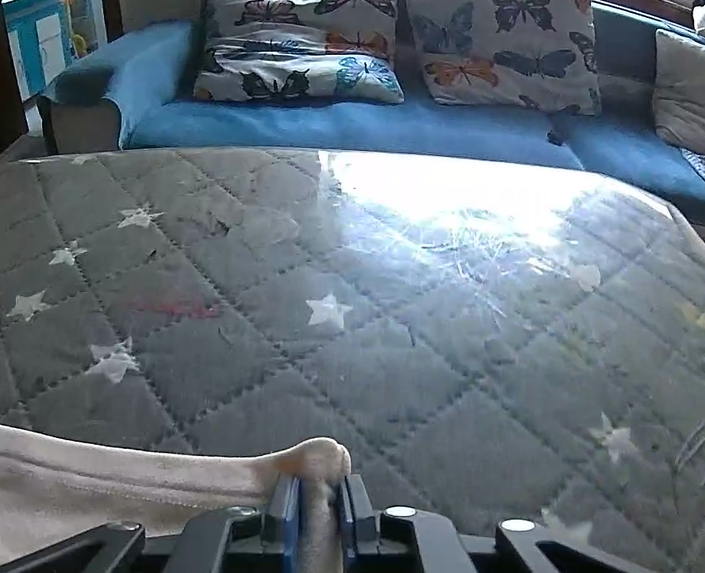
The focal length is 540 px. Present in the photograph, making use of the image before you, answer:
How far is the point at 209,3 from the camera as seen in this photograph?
1564 mm

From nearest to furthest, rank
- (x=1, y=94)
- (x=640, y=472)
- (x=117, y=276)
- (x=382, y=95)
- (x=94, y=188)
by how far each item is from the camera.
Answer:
(x=640, y=472)
(x=117, y=276)
(x=94, y=188)
(x=382, y=95)
(x=1, y=94)

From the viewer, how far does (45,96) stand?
109.6 centimetres

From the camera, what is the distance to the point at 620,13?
1.525m

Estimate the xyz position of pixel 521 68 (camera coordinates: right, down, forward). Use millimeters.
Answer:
(532, -695, 1541)

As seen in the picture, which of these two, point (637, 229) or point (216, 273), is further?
point (637, 229)

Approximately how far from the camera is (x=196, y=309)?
0.241 metres

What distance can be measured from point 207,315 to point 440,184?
0.610ft

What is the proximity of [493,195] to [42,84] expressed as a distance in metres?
3.384

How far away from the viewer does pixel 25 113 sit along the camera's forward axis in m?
2.331

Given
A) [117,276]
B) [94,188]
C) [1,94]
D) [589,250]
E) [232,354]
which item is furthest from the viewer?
[1,94]

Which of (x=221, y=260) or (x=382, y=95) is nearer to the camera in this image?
(x=221, y=260)

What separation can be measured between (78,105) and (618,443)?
127.2 cm

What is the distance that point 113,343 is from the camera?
22.1 cm

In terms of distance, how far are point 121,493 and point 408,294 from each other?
0.513 ft

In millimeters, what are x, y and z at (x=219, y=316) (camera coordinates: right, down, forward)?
(-60, 13, 238)

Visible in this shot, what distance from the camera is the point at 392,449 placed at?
18.5 cm

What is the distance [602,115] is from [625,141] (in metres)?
0.209

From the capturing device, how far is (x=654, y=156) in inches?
53.25

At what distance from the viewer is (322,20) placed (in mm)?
1541

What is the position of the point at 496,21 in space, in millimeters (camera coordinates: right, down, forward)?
(455, -844, 1506)

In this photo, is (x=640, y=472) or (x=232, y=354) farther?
(x=232, y=354)

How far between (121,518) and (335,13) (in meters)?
1.676
